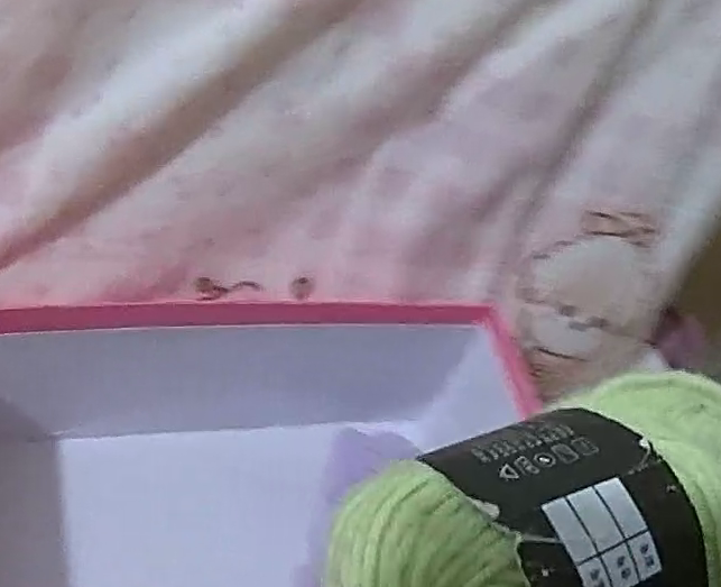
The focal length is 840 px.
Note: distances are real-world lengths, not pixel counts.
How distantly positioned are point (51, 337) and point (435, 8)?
211mm

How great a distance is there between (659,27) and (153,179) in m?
0.242

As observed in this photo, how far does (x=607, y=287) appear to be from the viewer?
43.3 centimetres

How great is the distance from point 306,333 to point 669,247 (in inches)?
8.33

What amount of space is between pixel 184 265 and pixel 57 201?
0.225 feet

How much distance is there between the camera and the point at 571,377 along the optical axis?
0.462m

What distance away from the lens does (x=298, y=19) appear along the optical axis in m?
0.344

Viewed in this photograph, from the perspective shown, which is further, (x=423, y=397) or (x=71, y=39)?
(x=423, y=397)

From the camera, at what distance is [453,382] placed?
0.417 meters

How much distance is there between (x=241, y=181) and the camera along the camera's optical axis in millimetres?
374

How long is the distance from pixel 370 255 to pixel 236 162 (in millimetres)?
80

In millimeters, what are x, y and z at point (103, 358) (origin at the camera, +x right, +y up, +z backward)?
(-111, -25, -348)

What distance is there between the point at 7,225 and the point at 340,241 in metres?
0.157

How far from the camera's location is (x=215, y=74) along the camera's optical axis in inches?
13.62

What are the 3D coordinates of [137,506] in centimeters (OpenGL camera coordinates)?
(-10.9, -9.7, -37.9)

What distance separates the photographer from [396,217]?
1.286ft

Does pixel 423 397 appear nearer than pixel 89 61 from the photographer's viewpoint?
No

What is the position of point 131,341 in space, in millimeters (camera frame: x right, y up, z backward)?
(-97, -18, -343)

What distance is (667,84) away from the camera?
382mm

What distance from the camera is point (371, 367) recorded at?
39.4 cm
